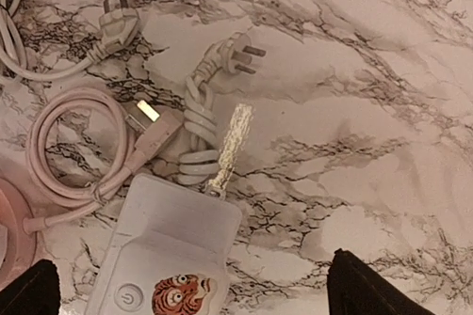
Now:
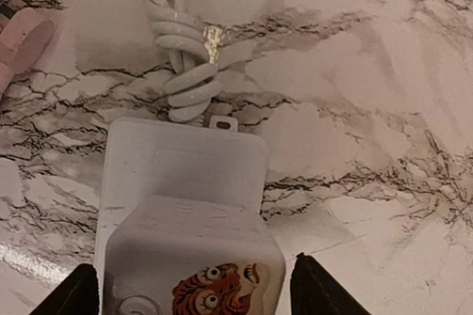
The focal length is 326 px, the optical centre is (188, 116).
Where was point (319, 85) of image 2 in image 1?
[367, 193]
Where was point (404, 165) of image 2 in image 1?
[420, 254]
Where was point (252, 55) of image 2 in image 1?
[324, 168]
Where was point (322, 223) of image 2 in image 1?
hidden
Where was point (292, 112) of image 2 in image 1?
[347, 212]
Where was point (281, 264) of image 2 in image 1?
moved
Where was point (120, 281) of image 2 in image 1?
moved
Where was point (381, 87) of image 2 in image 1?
[410, 196]
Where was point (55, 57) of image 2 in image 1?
[176, 150]
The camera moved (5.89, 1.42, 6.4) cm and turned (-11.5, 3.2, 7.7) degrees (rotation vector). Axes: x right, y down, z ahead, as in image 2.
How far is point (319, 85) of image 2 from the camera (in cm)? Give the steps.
In image 1: (367, 193)
Lens distortion: too large to triangulate
Estimated depth ≈ 18.4 cm
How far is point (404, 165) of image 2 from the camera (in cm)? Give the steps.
In image 1: (420, 254)
Lens distortion: too large to triangulate
Estimated depth ≈ 18.0 cm
